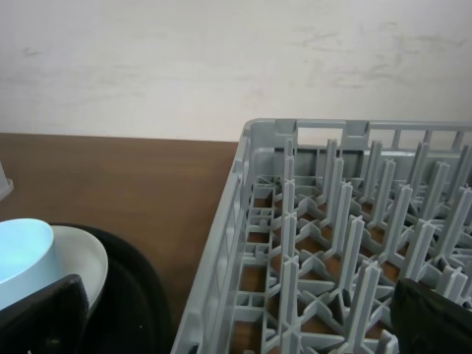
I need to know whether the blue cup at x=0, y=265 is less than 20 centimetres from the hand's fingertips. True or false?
false

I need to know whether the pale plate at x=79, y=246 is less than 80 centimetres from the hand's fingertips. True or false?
true

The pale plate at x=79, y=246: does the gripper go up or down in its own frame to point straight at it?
down

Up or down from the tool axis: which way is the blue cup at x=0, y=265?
down

